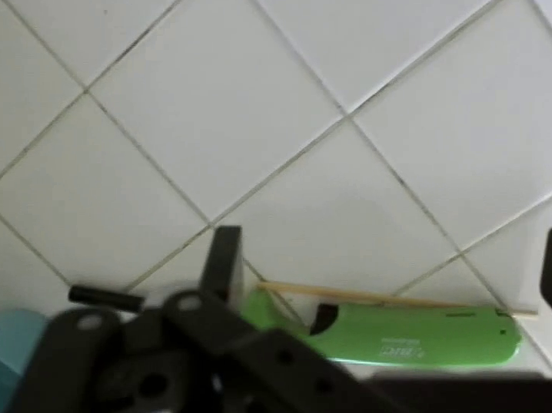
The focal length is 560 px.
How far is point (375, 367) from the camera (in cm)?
37.7
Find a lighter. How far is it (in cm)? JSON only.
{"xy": [443, 335], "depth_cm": 34.3}
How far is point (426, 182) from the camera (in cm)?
33.1
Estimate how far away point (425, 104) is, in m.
0.315
